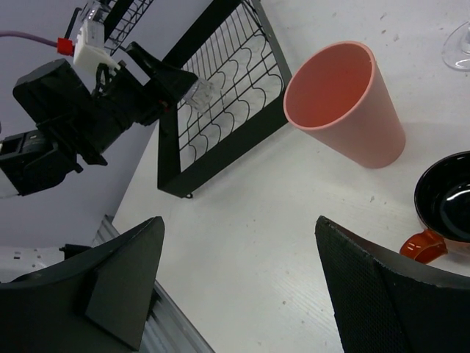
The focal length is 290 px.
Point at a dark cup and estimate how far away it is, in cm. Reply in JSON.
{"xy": [443, 187], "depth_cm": 24.4}
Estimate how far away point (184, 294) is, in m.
0.476
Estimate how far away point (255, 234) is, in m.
0.415
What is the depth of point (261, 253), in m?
0.396
